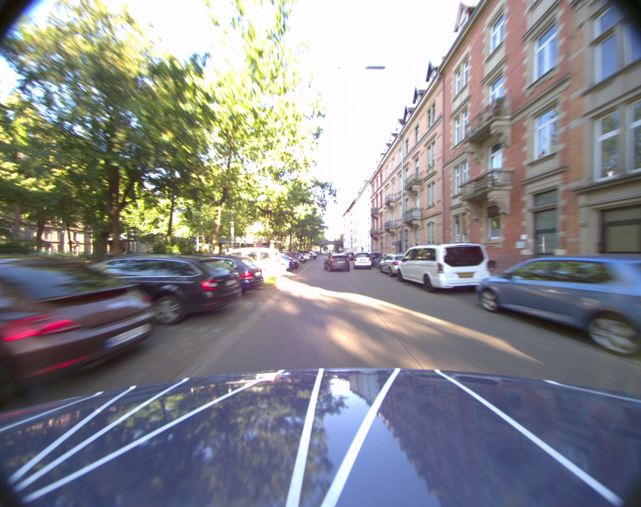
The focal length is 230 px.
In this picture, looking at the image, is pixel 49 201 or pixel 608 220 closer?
pixel 608 220

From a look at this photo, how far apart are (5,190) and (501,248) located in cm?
2609

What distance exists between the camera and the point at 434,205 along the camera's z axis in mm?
20325

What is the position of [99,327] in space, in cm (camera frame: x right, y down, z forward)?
(-269, 86, 273)

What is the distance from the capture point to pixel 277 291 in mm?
9817

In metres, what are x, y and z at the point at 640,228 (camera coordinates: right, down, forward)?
(10.03, -0.87, 7.08)

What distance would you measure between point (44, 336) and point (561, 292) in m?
7.36

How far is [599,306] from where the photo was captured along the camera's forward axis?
347cm

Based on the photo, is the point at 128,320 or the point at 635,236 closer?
the point at 128,320

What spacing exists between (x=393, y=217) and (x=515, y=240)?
21.6 meters

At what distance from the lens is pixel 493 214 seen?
1327 centimetres

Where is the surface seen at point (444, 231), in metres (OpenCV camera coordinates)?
(10.05, -2.00, 18.40)

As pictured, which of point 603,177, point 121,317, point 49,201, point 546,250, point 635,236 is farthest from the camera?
point 49,201

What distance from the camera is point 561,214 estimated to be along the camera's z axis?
30.4 ft

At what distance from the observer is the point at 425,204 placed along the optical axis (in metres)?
21.7

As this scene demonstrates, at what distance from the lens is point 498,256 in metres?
12.6

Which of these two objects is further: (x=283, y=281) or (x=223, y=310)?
(x=283, y=281)

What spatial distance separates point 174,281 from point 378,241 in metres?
40.0

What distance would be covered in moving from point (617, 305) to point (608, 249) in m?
7.53

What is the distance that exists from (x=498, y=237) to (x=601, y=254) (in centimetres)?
510

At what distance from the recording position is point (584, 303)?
367 centimetres

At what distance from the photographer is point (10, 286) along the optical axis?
2503 millimetres

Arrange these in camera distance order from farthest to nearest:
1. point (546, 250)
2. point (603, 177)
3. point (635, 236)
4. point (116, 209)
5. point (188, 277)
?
1. point (116, 209)
2. point (546, 250)
3. point (603, 177)
4. point (635, 236)
5. point (188, 277)
